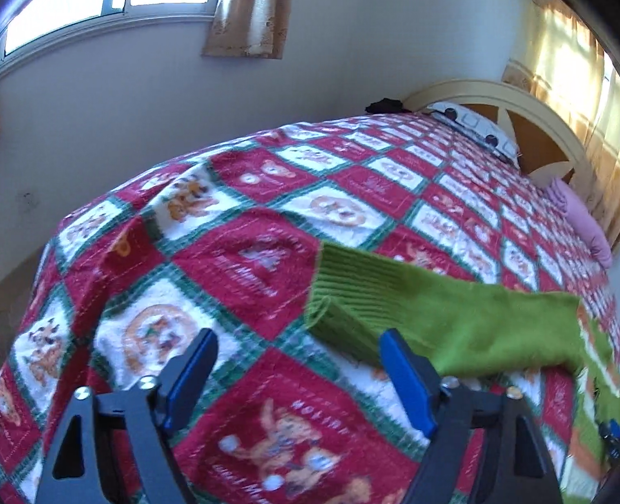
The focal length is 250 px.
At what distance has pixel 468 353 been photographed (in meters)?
0.142

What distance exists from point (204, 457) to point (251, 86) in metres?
1.356

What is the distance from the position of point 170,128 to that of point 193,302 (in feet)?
3.456

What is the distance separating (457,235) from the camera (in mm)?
275

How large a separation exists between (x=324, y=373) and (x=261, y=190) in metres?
0.176

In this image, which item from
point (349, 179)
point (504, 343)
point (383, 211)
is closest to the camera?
point (504, 343)

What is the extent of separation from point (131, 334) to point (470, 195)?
20.80 inches

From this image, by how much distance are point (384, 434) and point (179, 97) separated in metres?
1.182

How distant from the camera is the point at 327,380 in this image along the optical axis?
0.403ft

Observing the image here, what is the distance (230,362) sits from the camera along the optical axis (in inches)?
4.79

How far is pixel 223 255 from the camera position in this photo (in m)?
0.170

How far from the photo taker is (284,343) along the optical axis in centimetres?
13.5

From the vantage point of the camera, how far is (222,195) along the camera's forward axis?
0.217 metres

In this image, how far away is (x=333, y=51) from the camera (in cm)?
126.5

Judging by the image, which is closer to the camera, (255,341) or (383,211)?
(255,341)

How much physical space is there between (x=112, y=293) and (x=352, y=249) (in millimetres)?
167

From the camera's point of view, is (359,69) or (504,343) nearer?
(504,343)

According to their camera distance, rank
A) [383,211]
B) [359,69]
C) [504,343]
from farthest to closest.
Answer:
[359,69] → [383,211] → [504,343]

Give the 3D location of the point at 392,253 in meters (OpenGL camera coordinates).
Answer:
(0.073, -0.001, -0.212)

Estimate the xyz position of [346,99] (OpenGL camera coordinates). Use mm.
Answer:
(303, 1209, -1706)

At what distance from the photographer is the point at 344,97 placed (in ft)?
5.500

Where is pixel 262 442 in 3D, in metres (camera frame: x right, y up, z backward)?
(-0.022, -0.093, -0.094)

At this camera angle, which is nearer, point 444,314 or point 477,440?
point 477,440
